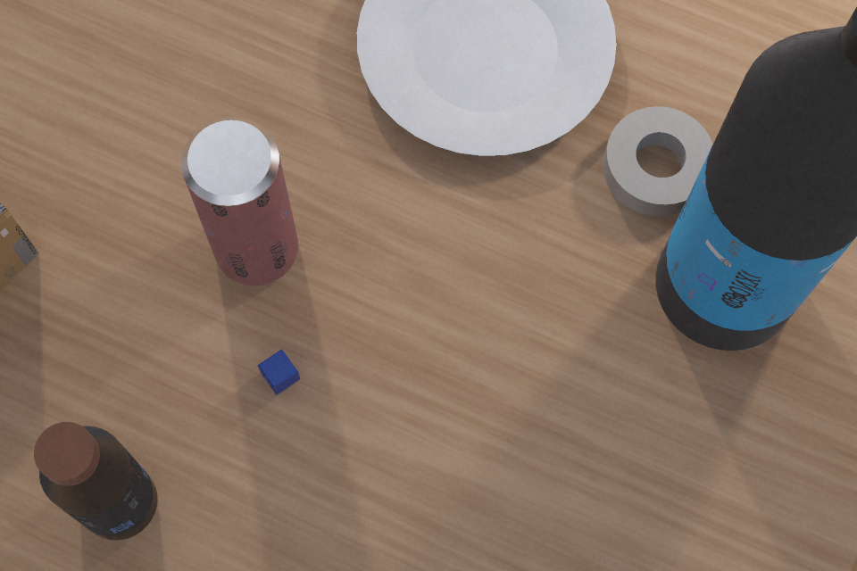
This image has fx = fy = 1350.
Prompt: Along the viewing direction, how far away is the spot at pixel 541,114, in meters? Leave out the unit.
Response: 0.873

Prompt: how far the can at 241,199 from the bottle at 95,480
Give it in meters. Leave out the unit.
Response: 0.165

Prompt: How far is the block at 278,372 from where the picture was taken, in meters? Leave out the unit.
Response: 0.805

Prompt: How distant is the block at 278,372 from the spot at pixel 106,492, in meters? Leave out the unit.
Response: 0.143

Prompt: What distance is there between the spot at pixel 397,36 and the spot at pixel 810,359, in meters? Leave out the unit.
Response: 0.338

